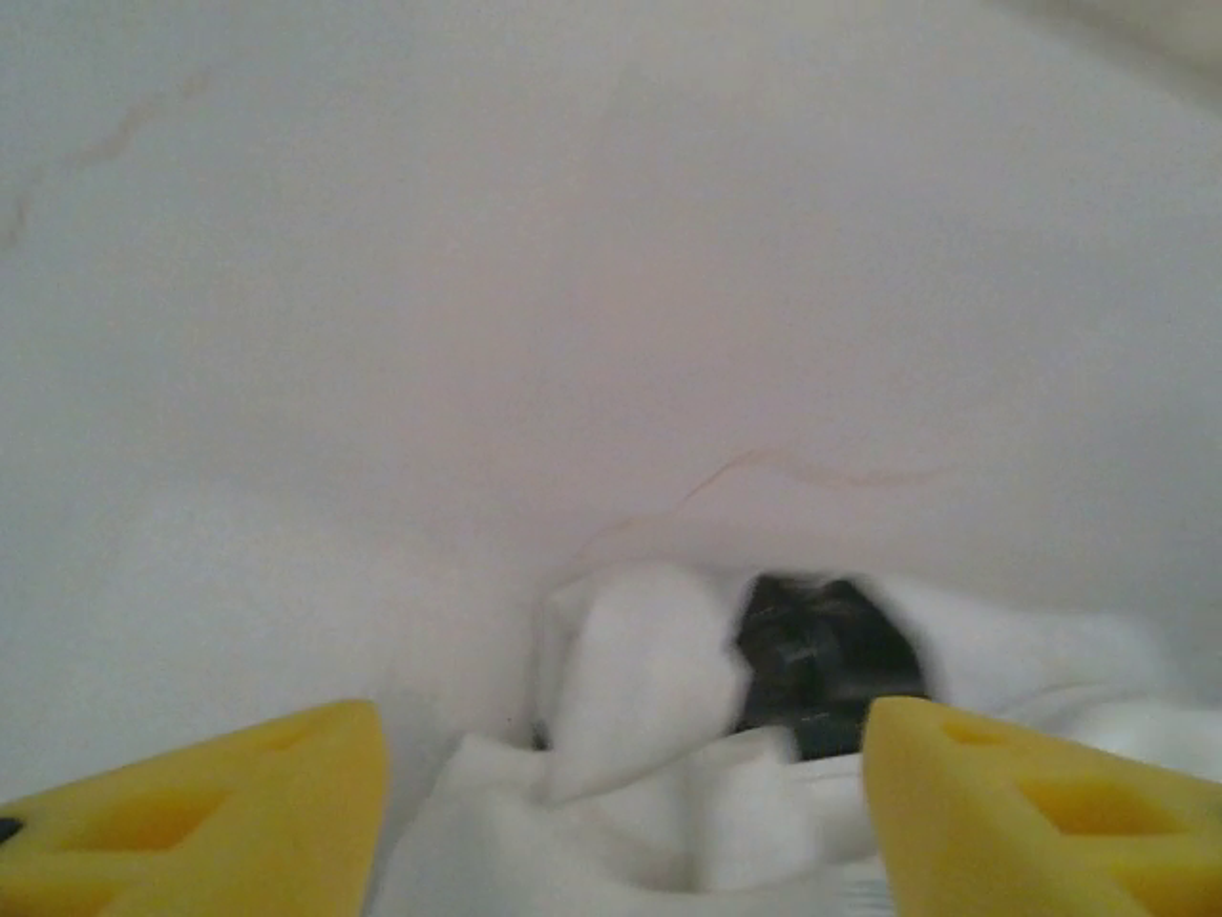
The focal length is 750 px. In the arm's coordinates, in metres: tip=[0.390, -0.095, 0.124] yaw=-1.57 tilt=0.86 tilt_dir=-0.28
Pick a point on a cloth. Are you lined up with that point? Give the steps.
Cloth: at (650, 767)
Spot straight below the gripper: (501, 742)
Error right in the picture ~ 0.033 m
Error up in the picture ~ -0.005 m
Picture right, in the arm's axes = (cos(yaw), sin(yaw)) = (cos(-1.57), sin(-1.57)) = (0.001, -1.000)
Picture up, in the arm's axes = (-sin(yaw), cos(yaw)) = (1.000, 0.001)
Move = error right * picture right + error up * picture up = 0.033 * (0.001, -1.000) + (-0.005) * (1.000, 0.001) = (-0.005, -0.033) m
New position = tip + move = (0.390, -0.095) + (-0.005, -0.033) = (0.385, -0.128) m
Length of the move = sqrt((-0.005)**2 + (-0.033)**2) = 0.033 m
Lined up (within 0.02 m)? 0.033 >= 0.02, so no
